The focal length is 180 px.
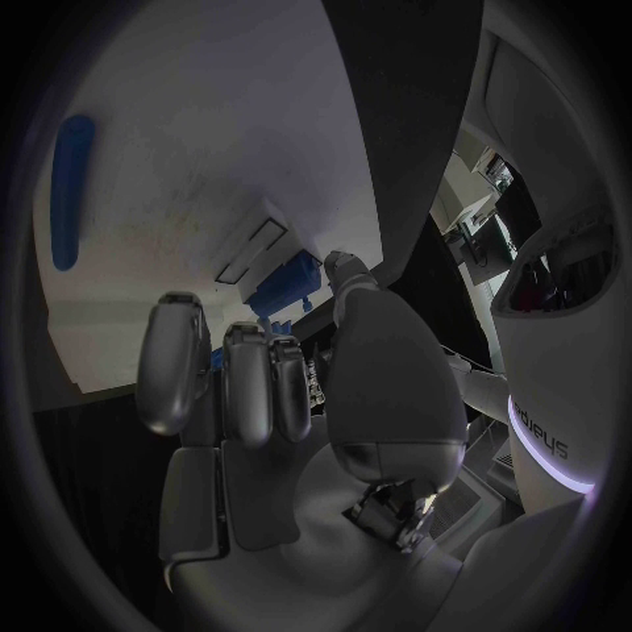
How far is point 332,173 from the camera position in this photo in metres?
0.098

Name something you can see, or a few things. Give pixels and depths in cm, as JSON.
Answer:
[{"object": "board", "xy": [198, 146], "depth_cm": 4.9}]

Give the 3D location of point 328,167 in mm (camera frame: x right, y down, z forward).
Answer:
(10, -72, 93)

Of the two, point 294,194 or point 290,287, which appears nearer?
point 294,194

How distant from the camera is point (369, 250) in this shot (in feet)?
0.803

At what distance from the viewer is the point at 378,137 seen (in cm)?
8.6

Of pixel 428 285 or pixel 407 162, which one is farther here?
pixel 428 285

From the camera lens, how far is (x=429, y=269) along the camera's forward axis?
1149mm

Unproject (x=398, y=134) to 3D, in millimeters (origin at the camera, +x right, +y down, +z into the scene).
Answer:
(59, -99, 88)

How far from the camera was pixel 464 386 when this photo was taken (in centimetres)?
39.4

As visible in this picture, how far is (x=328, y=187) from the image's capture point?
0.107m

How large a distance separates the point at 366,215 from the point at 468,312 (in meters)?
1.464

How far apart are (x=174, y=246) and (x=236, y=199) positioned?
0.043 metres

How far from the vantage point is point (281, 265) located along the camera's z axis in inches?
5.09

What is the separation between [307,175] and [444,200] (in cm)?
150.7

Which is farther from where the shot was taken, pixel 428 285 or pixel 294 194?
pixel 428 285

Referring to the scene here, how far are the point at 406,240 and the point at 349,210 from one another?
220mm

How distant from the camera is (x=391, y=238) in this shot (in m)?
0.251
